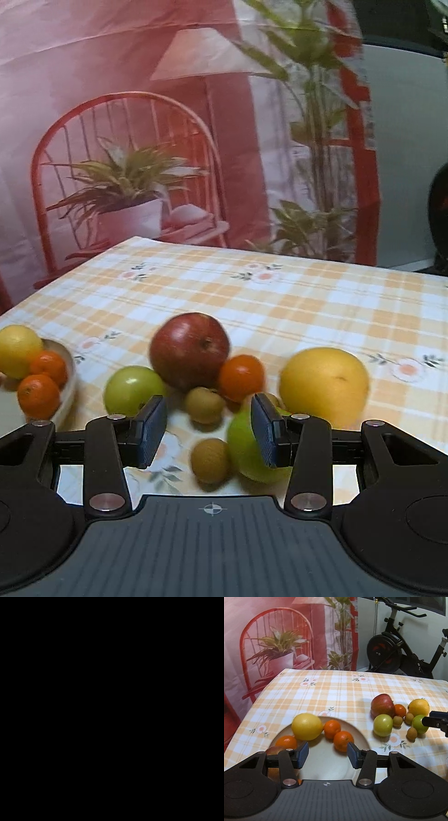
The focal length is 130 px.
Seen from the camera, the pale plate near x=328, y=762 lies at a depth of 22.4 cm.
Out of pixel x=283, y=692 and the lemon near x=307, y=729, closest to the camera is the lemon near x=307, y=729.
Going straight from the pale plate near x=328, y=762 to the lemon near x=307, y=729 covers 7.4 cm.
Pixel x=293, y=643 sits 56.6 cm from the camera.
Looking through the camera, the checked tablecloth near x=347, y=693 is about 39.3 cm away.
